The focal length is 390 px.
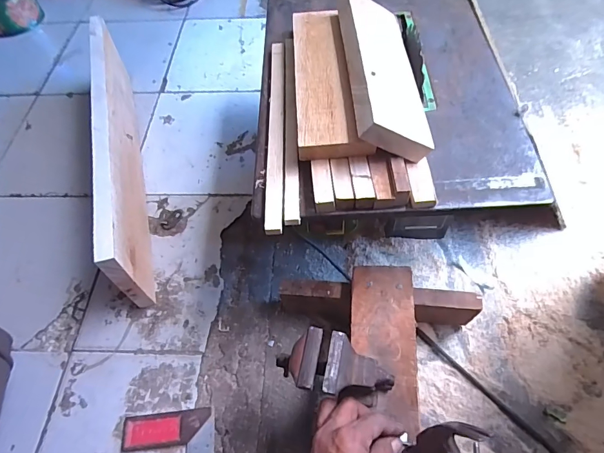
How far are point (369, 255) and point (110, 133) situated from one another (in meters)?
0.474

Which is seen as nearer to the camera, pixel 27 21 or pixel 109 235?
pixel 109 235

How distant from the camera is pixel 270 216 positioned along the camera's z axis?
42.5 centimetres

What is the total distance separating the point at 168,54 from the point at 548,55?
0.915 meters

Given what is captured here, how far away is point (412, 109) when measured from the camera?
0.445m

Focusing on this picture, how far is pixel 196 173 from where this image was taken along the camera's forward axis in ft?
2.520

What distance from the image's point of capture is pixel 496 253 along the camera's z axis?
64.9 centimetres

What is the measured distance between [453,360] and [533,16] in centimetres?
94.2

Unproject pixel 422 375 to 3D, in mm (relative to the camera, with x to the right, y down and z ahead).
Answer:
(174, 215, 559)

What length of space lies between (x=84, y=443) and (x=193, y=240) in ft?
1.091

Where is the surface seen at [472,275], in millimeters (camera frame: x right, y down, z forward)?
(278, 79, 631)

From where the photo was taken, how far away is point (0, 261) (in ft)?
2.127

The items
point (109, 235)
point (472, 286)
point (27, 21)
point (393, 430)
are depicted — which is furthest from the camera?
point (27, 21)

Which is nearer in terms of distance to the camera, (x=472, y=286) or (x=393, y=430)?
(x=393, y=430)

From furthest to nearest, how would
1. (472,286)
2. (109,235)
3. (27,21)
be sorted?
(27,21)
(472,286)
(109,235)

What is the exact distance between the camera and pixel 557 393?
53.4cm

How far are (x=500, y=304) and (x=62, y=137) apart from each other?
0.990m

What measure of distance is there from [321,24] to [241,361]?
19.69 inches

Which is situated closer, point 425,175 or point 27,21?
point 425,175

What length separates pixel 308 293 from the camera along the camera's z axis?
21.43 inches

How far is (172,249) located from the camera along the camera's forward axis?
0.683m

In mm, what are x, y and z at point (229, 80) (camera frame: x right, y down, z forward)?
(-171, -345, 913)

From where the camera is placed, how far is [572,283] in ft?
2.012
